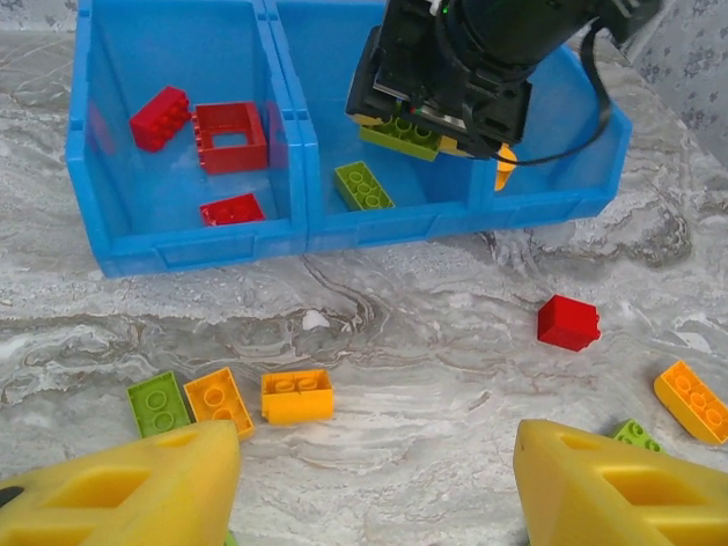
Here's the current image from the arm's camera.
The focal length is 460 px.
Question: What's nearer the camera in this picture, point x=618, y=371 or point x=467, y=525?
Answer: Point x=467, y=525

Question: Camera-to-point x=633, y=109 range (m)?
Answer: About 0.633 meters

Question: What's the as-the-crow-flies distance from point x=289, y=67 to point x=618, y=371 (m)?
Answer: About 0.383 meters

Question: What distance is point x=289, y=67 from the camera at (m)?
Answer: About 0.370 meters

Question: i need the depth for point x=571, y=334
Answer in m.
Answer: About 0.379 meters

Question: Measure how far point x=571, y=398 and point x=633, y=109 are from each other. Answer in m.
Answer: About 0.474 meters

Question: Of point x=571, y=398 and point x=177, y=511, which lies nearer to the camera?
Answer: Point x=177, y=511

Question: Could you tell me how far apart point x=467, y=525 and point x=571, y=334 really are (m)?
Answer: About 0.175 meters

